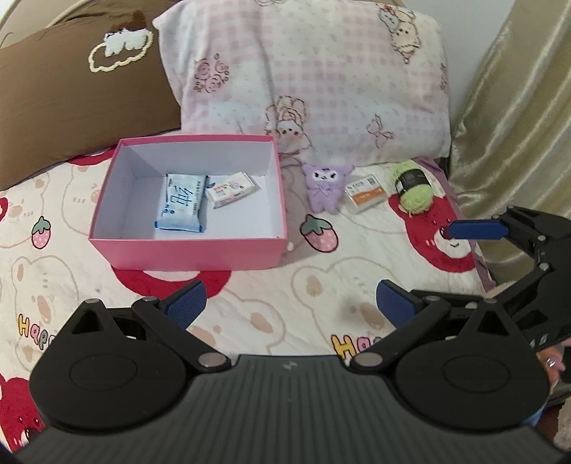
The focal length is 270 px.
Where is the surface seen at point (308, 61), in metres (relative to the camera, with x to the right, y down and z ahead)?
(0.040, -0.308, 0.450)

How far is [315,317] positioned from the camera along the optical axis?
0.398 metres

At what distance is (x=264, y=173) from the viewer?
0.531 meters

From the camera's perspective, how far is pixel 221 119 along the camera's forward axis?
0.457 meters

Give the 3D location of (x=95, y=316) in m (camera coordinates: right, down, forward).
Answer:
(-0.068, 0.034, 0.071)

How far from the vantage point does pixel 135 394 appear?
0.042 metres

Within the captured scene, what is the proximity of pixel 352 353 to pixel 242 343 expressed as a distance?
170 mm

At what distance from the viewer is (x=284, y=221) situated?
36.4 centimetres

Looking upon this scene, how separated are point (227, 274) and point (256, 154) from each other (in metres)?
0.222

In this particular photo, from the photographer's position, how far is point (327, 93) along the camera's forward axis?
48.9 cm

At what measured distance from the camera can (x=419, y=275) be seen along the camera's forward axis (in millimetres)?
460

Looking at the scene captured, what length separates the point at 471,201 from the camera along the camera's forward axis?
793 mm

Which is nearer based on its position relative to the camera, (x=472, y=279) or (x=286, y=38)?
(x=286, y=38)

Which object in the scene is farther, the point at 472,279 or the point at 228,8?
the point at 472,279

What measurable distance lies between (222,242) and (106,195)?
0.214 meters

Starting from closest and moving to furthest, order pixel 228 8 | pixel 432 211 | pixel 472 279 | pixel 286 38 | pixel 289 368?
pixel 289 368, pixel 228 8, pixel 286 38, pixel 472 279, pixel 432 211

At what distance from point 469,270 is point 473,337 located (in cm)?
54.0

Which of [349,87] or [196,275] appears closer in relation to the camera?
[196,275]

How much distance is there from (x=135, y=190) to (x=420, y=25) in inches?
28.31

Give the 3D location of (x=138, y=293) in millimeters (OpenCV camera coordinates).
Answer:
(-238, 116, 366)

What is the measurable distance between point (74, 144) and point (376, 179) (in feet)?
2.238

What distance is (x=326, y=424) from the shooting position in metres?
0.040

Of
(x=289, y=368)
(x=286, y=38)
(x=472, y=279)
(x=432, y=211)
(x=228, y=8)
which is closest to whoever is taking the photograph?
(x=289, y=368)
